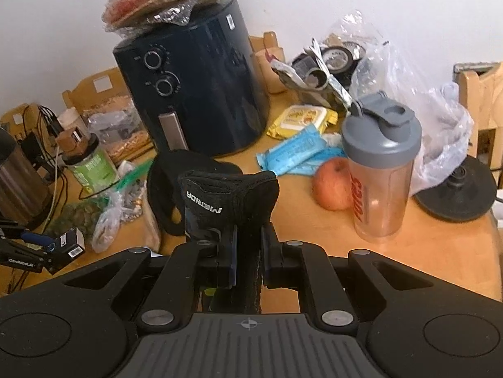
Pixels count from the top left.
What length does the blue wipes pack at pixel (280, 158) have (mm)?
Roughly 116 millimeters at its longest.
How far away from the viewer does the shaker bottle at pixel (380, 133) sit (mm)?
Approximately 275 millimeters.
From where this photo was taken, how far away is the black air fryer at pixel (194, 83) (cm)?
Looks like 50.2 centimeters.
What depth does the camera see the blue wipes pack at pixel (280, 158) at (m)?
The camera is 0.516 meters from the blue wipes pack at pixel (280, 158).
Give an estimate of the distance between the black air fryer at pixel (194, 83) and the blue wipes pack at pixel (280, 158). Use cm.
Somewhere around 19.4 centimeters.
